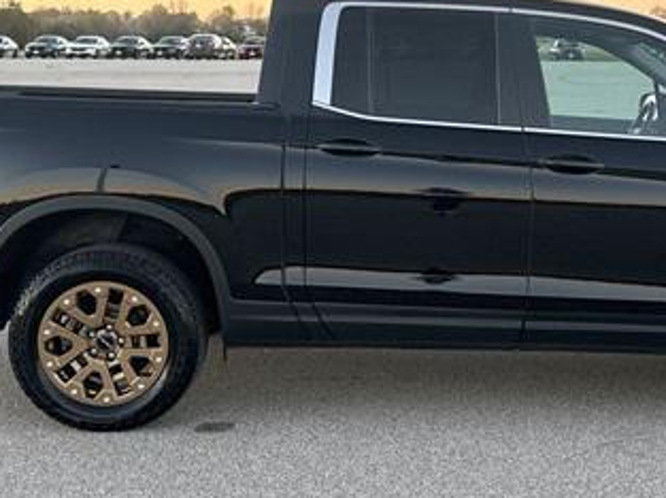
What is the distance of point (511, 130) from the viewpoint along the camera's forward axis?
4.73 metres

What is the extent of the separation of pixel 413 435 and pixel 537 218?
1056 mm

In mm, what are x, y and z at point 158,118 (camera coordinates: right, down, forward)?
(-740, -562, 4935)

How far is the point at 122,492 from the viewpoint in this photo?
4.29 metres

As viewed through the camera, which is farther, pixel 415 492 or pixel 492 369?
pixel 492 369

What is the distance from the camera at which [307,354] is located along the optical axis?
6.12 m

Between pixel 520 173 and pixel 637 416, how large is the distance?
124cm

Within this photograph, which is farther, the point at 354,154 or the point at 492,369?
the point at 492,369

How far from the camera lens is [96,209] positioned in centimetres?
496

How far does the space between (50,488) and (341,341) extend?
1331mm

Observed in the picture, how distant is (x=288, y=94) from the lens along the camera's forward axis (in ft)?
16.1

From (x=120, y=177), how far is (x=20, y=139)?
46 centimetres

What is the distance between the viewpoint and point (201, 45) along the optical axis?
81.2 m

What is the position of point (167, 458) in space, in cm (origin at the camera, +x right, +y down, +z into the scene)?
(-65, 83, 463)

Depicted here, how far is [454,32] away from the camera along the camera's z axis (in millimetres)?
4874

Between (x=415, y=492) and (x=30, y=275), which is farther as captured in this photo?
(x=30, y=275)

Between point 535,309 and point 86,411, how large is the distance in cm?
196

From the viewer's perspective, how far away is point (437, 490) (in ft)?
13.7

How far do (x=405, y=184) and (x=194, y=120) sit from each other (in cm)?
95

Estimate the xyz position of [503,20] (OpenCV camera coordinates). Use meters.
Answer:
(0.74, -1.00, 4.84)

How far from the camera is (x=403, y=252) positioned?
480 cm
